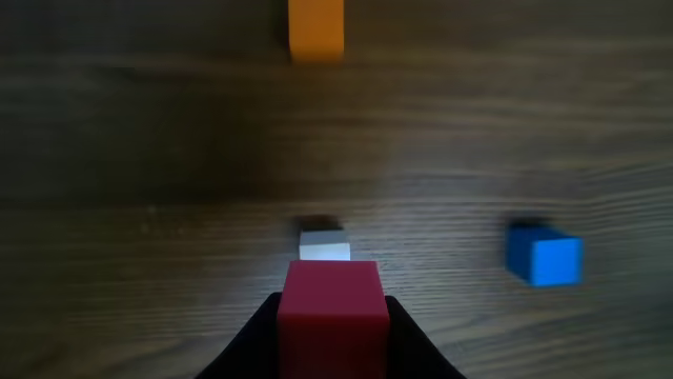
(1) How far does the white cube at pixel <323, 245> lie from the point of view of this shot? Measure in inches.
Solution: Roughly 7.0 inches
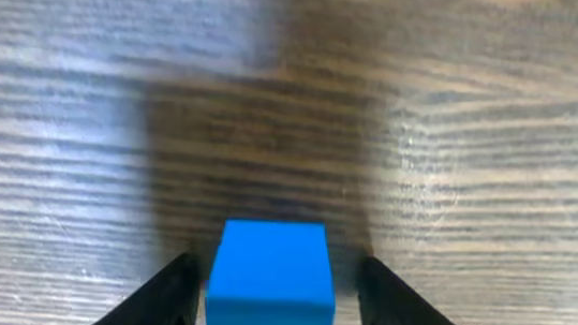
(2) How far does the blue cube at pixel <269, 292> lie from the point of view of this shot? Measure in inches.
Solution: Roughly 2.7 inches
